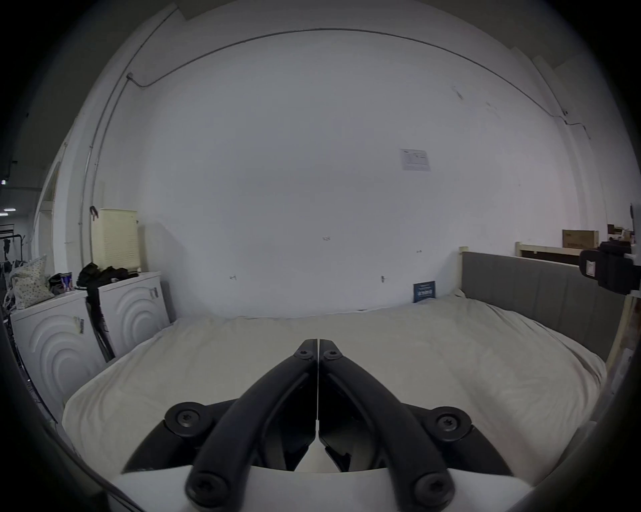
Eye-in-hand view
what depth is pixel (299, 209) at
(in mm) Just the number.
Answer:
1145
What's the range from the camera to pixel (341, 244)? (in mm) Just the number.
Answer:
1161
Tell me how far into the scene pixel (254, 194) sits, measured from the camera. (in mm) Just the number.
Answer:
1138
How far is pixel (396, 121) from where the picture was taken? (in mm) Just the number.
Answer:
1073
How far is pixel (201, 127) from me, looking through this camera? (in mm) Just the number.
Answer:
1076
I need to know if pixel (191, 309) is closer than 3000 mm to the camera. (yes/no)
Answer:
yes
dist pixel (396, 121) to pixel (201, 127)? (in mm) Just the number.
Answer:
1484
